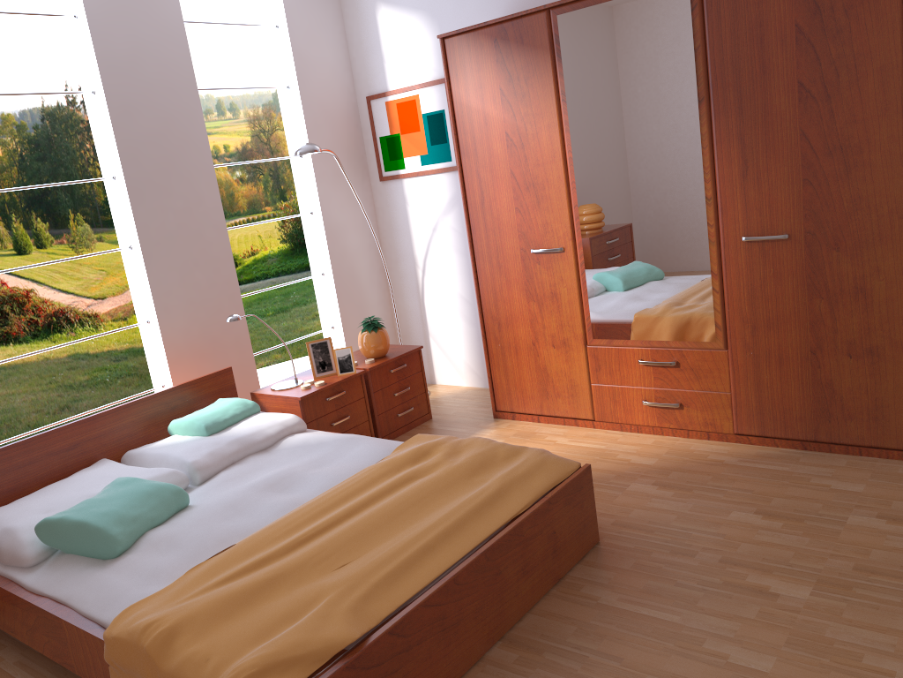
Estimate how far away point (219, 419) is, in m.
3.489
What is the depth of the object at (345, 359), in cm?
393.1
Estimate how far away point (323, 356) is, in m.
3.936
